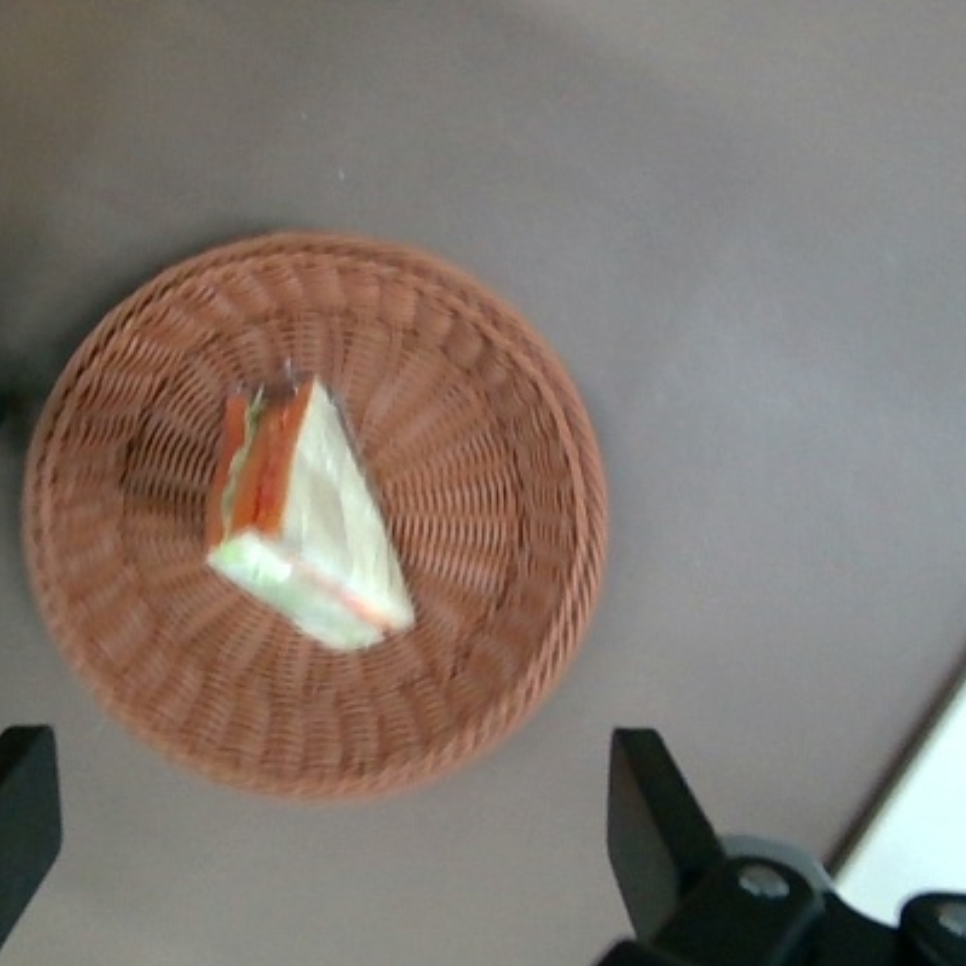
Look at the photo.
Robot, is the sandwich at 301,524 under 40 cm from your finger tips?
Yep.
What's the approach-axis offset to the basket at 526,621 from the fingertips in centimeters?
32.4 cm.
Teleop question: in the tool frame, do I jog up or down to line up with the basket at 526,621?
Down.
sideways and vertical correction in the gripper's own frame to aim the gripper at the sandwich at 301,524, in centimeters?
Left by 3.3 cm, then down by 2.3 cm.
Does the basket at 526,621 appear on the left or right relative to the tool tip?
Right.
